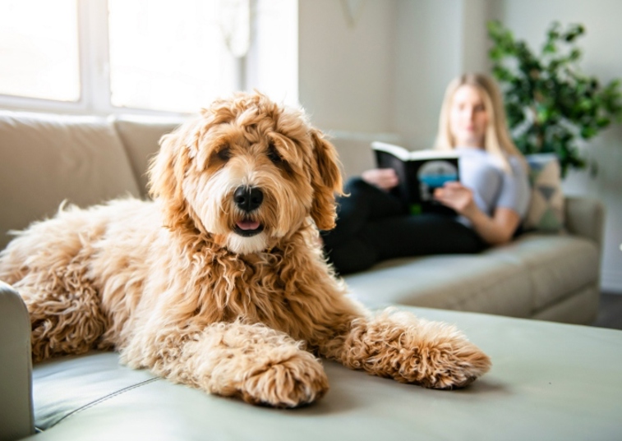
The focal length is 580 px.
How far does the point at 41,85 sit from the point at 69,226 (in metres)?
1.42

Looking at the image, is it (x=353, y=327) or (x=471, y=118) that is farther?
(x=471, y=118)

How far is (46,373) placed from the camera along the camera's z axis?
4.58 ft

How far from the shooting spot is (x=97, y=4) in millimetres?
2996

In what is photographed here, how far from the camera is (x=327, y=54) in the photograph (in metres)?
4.33

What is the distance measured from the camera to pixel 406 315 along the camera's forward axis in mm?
1501

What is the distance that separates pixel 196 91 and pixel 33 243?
2.32 meters

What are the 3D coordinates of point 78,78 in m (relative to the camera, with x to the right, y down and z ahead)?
(-1.21, -0.74, 2.99)

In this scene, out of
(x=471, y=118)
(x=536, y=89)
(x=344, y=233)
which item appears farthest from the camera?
(x=536, y=89)

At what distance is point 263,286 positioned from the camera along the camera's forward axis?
1.46 m

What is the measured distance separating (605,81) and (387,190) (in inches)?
115

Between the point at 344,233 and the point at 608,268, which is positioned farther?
the point at 608,268

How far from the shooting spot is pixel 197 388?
121 centimetres

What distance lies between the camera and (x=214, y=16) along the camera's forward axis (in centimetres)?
380

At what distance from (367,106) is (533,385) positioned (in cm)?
400

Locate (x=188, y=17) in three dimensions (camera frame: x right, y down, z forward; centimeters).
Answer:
(-79, -131, 372)

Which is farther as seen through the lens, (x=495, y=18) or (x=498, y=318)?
(x=495, y=18)

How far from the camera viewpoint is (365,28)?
480cm

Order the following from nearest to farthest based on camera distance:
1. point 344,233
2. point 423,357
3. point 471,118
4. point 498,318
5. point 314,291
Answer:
point 423,357 < point 314,291 < point 498,318 < point 344,233 < point 471,118

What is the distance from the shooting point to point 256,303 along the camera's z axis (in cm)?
143

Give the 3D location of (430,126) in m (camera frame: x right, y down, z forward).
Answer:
(1.09, -0.86, 5.27)

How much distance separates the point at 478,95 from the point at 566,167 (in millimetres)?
1521

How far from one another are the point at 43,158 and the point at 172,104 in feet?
5.65
